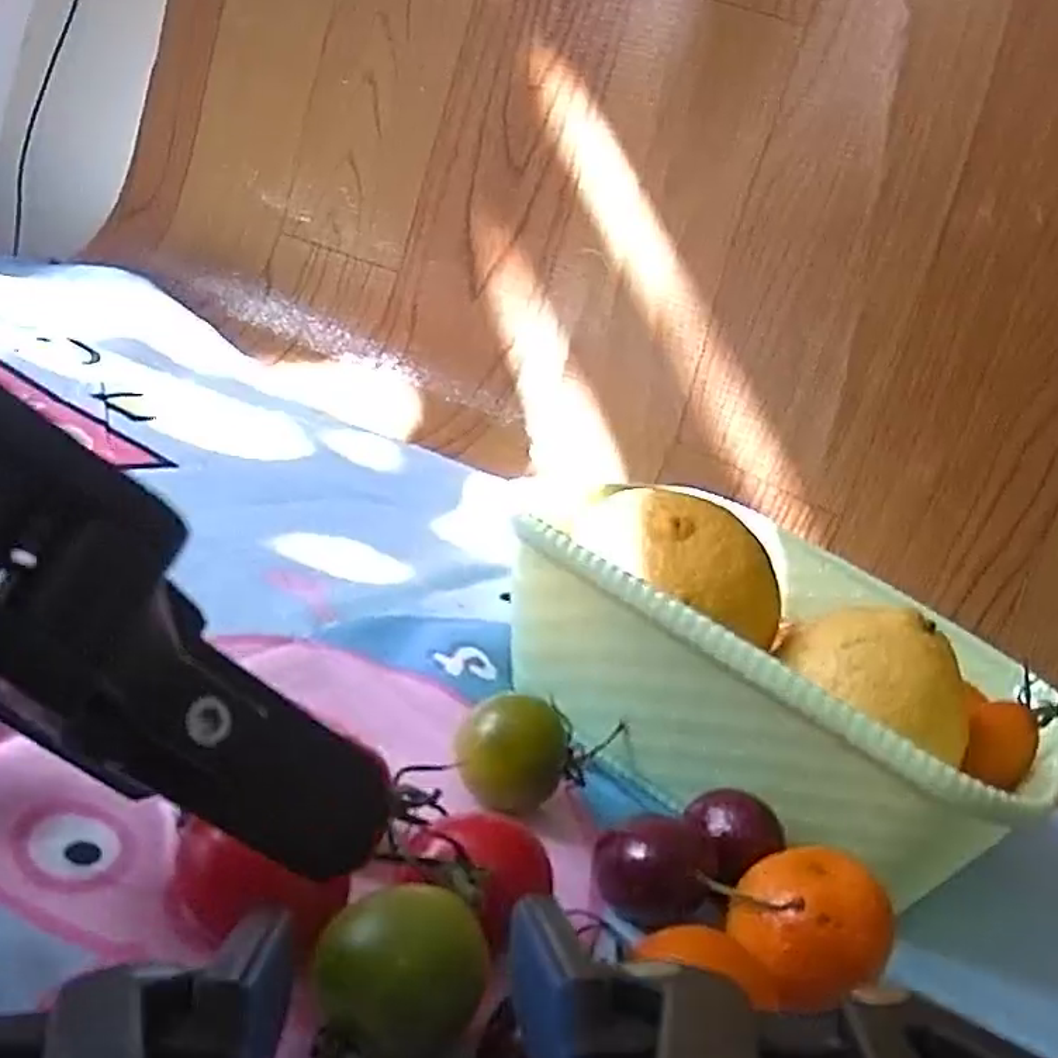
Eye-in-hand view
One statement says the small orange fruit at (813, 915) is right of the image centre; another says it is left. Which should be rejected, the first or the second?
the second
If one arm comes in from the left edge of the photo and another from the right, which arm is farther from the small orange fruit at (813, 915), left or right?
left
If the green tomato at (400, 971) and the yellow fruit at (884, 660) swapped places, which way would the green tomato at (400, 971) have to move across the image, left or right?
right
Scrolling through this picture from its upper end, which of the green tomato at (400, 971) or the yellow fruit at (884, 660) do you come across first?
the yellow fruit
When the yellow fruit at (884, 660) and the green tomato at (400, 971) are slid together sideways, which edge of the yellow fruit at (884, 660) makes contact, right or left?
left
